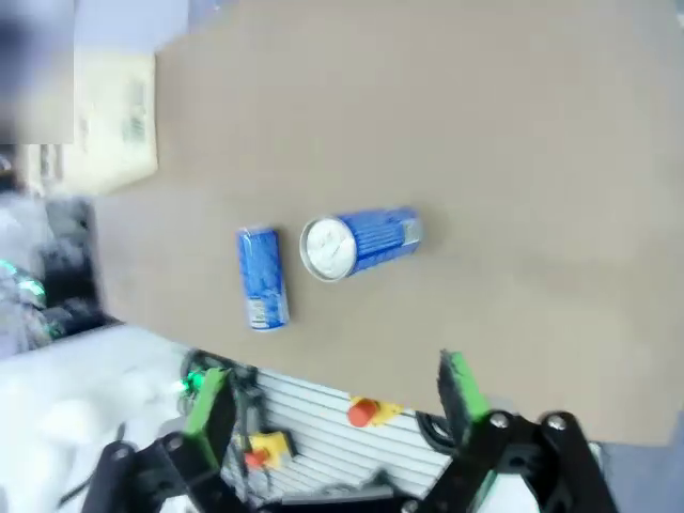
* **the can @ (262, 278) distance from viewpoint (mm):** 483
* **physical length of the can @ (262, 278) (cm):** 12.8
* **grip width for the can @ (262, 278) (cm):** 5.4
